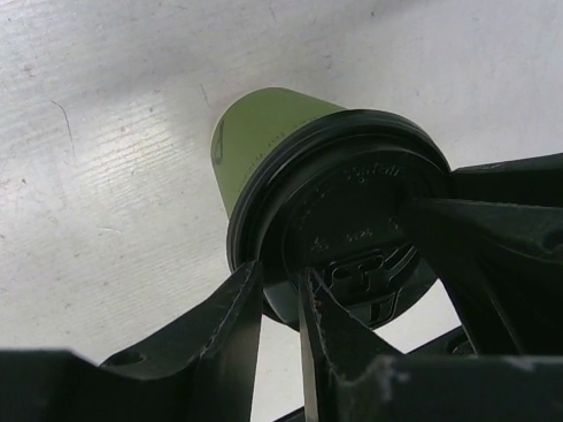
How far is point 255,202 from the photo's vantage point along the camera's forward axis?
0.491 feet

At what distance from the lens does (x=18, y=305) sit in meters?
0.254

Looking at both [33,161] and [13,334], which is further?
[13,334]

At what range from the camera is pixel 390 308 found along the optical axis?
179 millimetres

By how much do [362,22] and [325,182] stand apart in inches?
5.66

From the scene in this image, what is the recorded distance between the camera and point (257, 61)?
0.782 ft

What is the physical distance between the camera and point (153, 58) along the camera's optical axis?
0.724ft

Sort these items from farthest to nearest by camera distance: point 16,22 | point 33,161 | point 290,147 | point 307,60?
point 307,60, point 33,161, point 16,22, point 290,147

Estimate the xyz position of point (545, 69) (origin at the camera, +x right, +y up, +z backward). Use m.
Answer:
(0.183, 0.098, -0.308)

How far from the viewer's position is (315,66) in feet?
0.821

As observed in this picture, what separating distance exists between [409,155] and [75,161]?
0.167 m

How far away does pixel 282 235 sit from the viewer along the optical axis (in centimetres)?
15.0

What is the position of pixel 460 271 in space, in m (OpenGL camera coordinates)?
(0.054, -0.018, -0.134)

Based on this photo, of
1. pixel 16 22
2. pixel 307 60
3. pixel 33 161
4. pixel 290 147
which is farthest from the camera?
pixel 307 60

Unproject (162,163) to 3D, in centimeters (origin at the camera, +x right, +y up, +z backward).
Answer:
(-6.4, 2.5, -24.6)

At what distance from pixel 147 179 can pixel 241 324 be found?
16.6 centimetres

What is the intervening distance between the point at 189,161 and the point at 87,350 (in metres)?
0.138

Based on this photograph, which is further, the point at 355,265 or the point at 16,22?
the point at 16,22

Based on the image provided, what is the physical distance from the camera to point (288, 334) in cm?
33.9

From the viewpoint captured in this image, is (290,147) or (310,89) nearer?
(290,147)

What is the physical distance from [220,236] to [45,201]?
97mm

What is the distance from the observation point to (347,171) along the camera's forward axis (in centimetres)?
14.5

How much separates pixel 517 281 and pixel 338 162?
6.2 centimetres
